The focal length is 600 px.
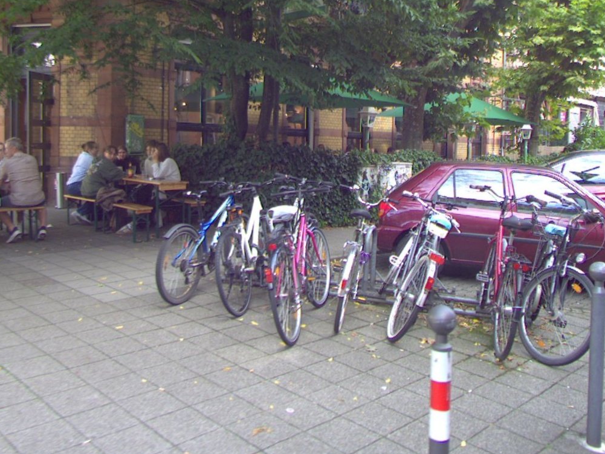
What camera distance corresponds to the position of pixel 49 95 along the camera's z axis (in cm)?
1188

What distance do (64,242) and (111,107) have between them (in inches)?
180

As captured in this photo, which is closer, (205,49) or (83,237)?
(205,49)

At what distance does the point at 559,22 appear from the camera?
16.0 m

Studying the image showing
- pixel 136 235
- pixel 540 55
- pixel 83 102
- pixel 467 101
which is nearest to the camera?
pixel 136 235

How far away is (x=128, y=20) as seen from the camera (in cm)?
631

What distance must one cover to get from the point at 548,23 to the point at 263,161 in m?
11.5

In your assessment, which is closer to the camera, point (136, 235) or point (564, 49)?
point (136, 235)

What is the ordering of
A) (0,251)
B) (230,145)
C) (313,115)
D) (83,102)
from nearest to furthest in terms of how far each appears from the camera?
(0,251), (230,145), (83,102), (313,115)

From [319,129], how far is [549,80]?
23.5 feet

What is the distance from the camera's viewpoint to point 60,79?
10.3m

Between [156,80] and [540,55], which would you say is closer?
[156,80]

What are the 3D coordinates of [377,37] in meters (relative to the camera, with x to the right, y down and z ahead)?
(1.05, -2.58, 8.35)

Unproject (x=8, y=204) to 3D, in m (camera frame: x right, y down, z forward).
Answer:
(-3.89, -0.29, 7.76)

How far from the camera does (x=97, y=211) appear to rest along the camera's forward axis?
8.99 meters

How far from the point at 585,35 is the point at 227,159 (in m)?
11.7

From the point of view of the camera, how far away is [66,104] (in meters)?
11.8

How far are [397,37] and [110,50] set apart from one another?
4704 millimetres

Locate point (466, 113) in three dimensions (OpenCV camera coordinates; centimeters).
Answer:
(381, -256, 1397)

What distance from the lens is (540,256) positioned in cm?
581

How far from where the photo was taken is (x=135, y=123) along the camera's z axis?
11.8m

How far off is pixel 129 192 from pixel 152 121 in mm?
3614

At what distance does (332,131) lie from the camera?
16.5 m
